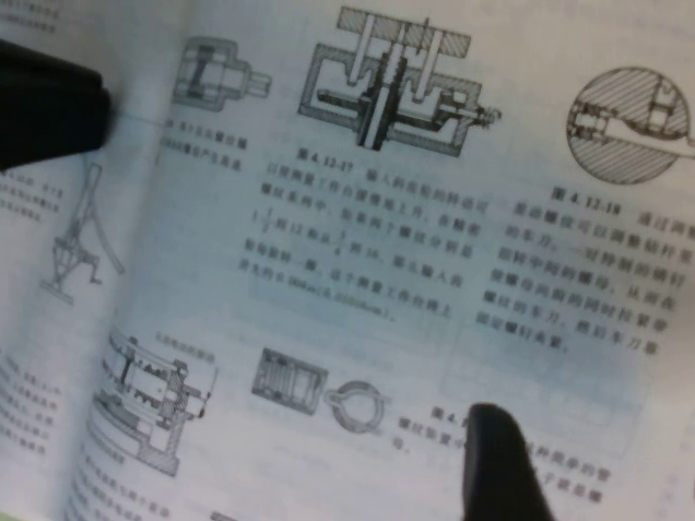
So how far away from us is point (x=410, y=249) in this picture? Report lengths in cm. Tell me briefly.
Looking through the camera, point (x=410, y=249) is about 14.5 cm away.
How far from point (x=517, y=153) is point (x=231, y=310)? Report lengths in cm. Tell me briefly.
Straight-line distance, point (x=231, y=310) to point (x=517, y=153): 7.5 cm.
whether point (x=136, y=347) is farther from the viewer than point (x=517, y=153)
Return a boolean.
true
